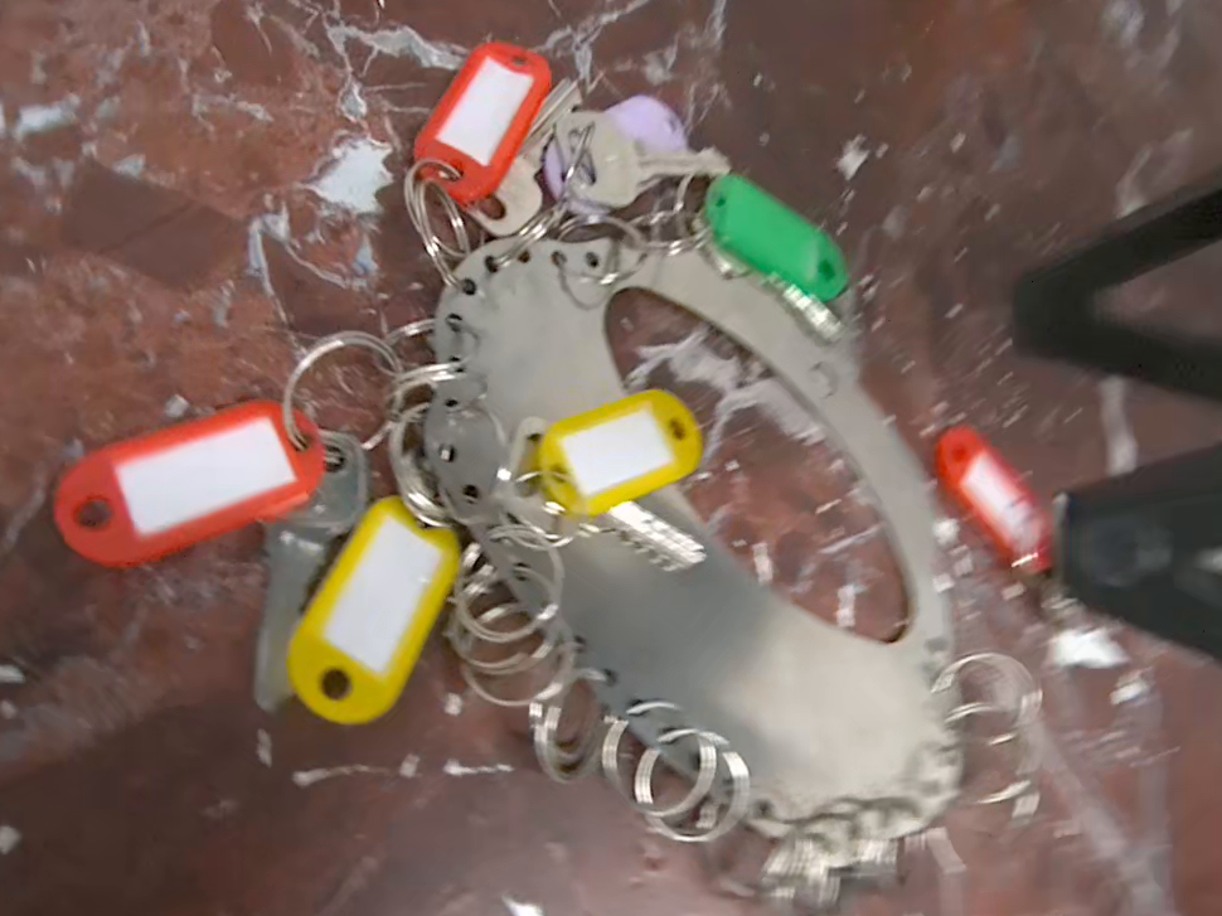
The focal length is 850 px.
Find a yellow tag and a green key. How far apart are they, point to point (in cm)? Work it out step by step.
Yellow tag: at (371, 614), depth ≈ 16.5 cm
Green key: at (757, 224), depth ≈ 23.8 cm
Difference in the image plane ≈ 13.1 cm
Depth difference = 23.8 - 16.5 = 7.3 cm
Straight-line distance = √(difference in the image plane² + depth difference²) = √(13.1² + 7.3²) = 15.0 cm
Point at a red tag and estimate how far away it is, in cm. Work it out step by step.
Location: (160, 493)
Edge pixels: (171, 428), (208, 538)
Apparent span = √((208 - 171)² + (538 - 428)²) = 116 px
Physical span ≈ 2.1 cm
Depth = focal length × physical span / apparent span = 850 × 2.1 / 116 = 15.4 cm
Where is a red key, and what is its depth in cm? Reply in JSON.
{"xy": [975, 471], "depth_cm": 25.1}
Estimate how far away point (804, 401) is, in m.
0.235
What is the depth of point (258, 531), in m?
0.170
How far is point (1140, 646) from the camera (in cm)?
26.9
